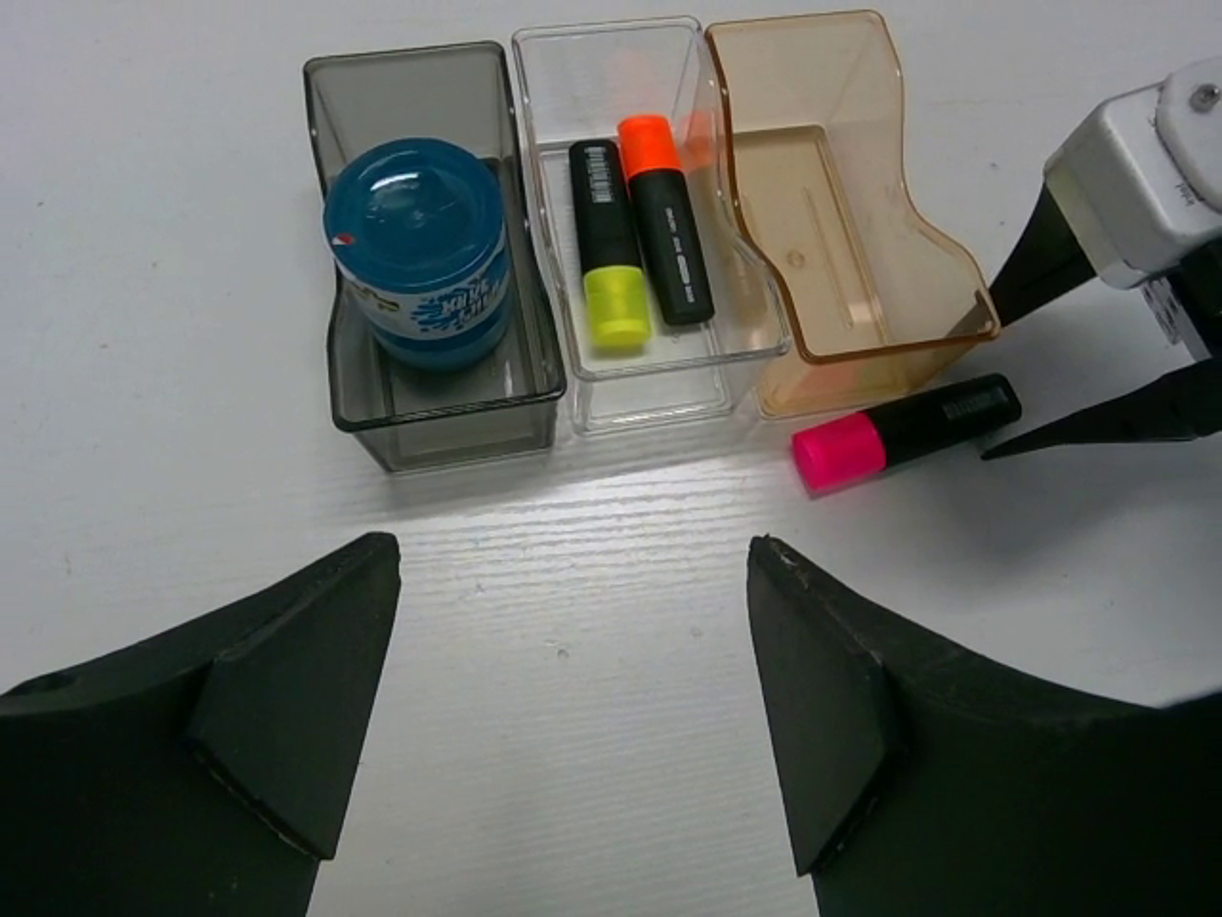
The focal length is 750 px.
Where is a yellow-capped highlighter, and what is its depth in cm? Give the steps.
Pixel: (613, 277)
Opposite edges: (578, 250), (637, 241)
Apparent size = sqrt((637 - 578)^2 + (250 - 241)^2) = 60 px
True size ≈ 2.6 cm
Depth = focal length * true size / apparent size = 750 * 2.6 / 60 = 32.5 cm
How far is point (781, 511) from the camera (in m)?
0.320
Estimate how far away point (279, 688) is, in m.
0.096
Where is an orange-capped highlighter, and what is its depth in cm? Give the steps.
Pixel: (659, 195)
Opposite edges: (638, 226), (692, 213)
Apparent size = sqrt((692 - 638)^2 + (226 - 213)^2) = 56 px
True size ≈ 2.5 cm
Depth = focal length * true size / apparent size = 750 * 2.5 / 56 = 33.5 cm
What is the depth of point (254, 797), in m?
0.090
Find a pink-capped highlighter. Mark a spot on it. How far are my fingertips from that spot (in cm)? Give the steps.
Where the fingertips would meet: at (569, 550), depth ≈ 14.9 cm
Pink-capped highlighter: at (863, 444), depth ≈ 31.4 cm
Forward = object depth - fingertip depth = 31.4 - 14.9 = 16.5 cm
Right of the fingertips ≈ 11.7 cm
Down from the fingertips ≈ -2.6 cm
Total distance = sqrt(forward^2 + right^2 + down^2) = sqrt(16.5^2 + 11.7^2 + (-2.6)^2) = 20.4 cm
